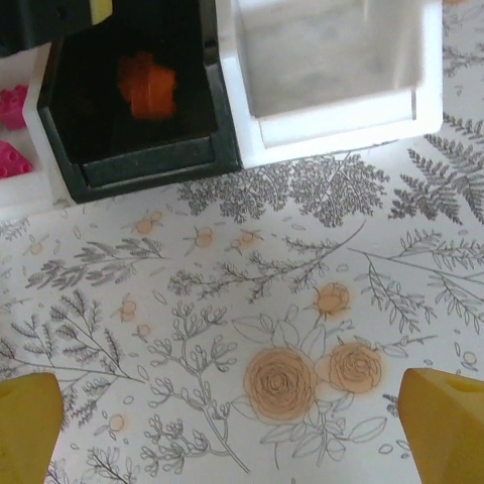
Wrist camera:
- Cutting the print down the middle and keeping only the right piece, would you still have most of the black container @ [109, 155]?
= no
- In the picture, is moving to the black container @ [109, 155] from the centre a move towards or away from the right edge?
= away from
